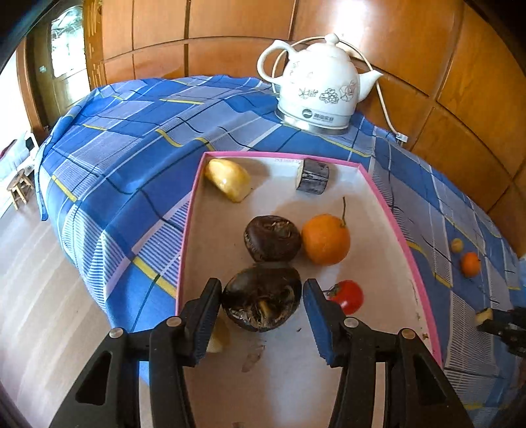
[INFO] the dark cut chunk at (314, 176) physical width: 0.032 metres.
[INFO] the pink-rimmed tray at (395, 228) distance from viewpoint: 0.168 metres.
